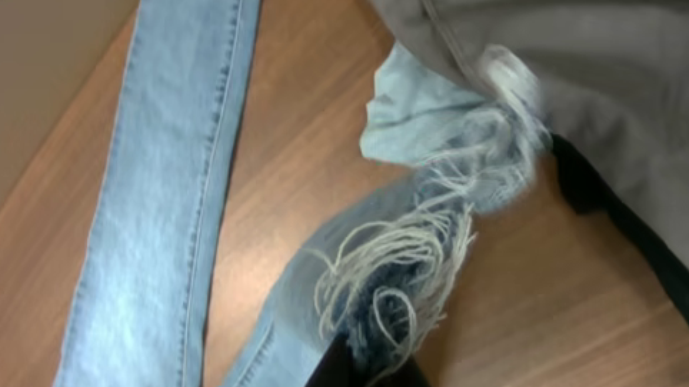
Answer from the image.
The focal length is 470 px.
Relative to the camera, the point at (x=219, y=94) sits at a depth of 456 mm.
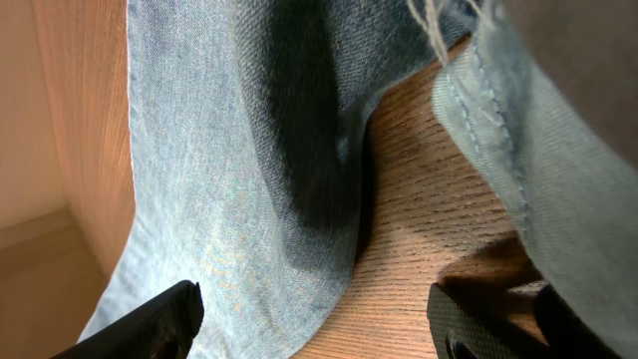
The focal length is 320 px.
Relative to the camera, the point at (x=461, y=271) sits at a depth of 89 mm.
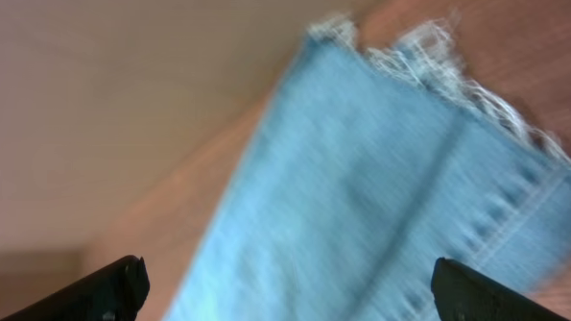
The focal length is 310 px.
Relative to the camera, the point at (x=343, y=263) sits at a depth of 197 mm.
